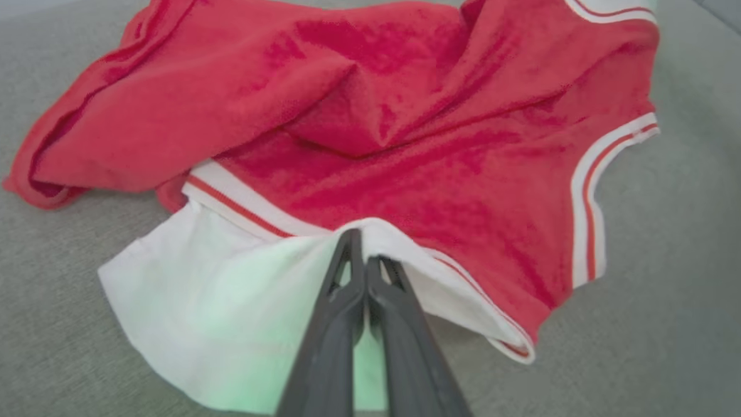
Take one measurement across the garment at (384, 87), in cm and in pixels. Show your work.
Actual size: about 29.2 cm
Edges: (143, 10), (609, 160)
Size in the image = sqrt((609 - 143)^2 + (160 - 10)^2) = 490 px
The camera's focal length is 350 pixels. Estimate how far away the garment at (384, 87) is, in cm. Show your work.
Distance from the camera = focal length * actual size / size in the image = 350 * 29.2 / 490 = 20.9 cm
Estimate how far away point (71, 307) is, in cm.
14.3
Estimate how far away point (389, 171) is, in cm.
18.2
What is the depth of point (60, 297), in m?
0.144
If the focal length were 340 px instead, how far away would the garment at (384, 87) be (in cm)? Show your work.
Distance from the camera = focal length * actual size / size in the image = 340 * 29.2 / 490 = 20.3 cm
